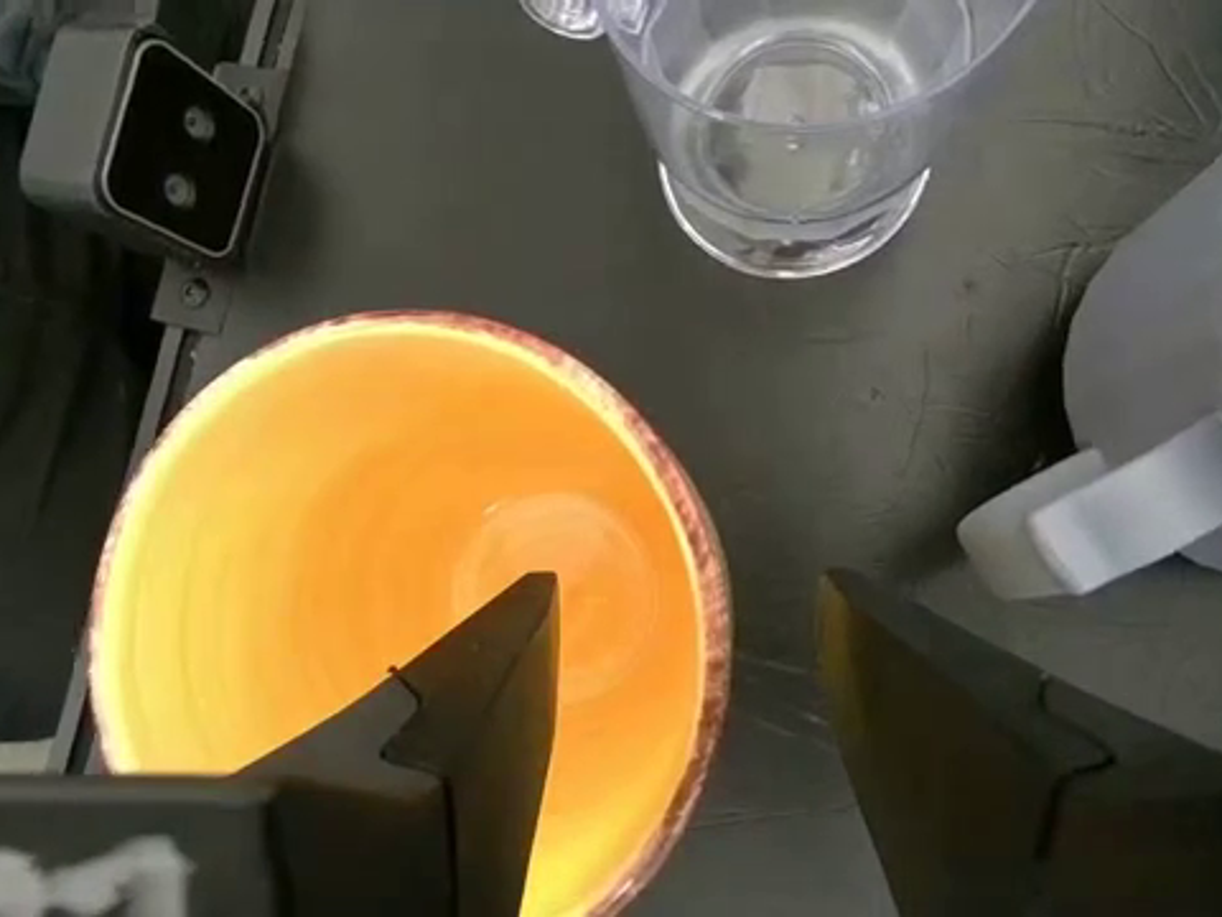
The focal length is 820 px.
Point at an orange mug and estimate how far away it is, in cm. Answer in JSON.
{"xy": [408, 459], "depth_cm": 15.5}
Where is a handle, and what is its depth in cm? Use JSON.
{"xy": [1093, 520], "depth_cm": 11.5}
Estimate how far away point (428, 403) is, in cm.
13.6
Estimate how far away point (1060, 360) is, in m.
0.19
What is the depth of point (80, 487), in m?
0.52
